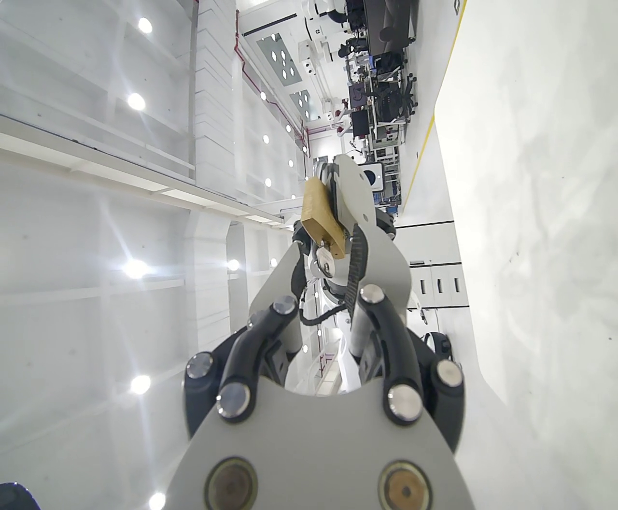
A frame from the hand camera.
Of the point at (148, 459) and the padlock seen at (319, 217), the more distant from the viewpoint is the point at (148, 459).
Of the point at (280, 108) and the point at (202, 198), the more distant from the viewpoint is the point at (280, 108).
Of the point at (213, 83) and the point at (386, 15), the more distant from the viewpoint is the point at (213, 83).
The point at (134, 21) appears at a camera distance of 3.00 metres.
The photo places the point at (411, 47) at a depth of 3.29 metres.
